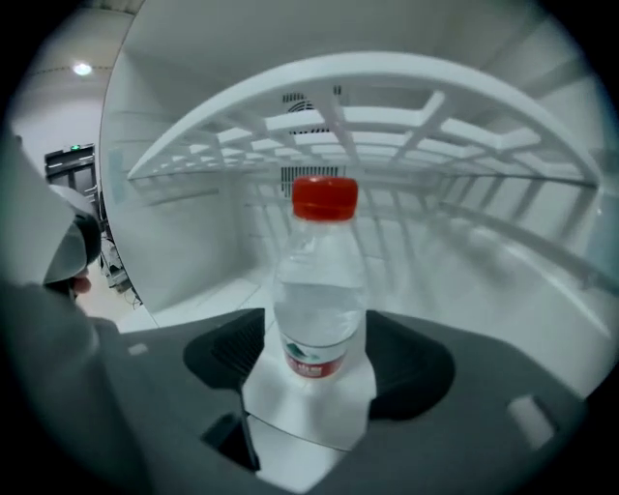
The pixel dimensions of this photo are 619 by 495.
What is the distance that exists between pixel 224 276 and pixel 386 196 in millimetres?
318

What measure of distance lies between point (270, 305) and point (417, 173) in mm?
284

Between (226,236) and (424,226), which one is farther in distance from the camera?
(226,236)

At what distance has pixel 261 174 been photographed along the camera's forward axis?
226 mm

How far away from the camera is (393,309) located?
0.692 feet

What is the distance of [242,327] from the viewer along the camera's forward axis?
0.203 ft

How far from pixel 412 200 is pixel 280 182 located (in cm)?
19.3

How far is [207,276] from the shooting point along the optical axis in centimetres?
23.6

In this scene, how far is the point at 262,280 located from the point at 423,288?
0.901ft

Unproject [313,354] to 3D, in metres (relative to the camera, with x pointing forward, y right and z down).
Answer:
(0.090, 0.002, 0.081)

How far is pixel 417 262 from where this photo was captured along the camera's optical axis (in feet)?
0.582

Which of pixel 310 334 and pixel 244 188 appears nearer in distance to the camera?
pixel 310 334

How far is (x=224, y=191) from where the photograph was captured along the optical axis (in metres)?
0.247

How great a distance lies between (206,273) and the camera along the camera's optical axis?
23.4 cm

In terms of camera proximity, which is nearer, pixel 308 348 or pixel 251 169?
pixel 308 348

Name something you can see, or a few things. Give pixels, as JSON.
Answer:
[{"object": "wire shelf", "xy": [387, 116]}]

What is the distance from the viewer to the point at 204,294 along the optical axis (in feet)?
0.739

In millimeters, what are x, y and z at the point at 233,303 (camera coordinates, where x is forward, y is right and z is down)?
(221, -133, 106)
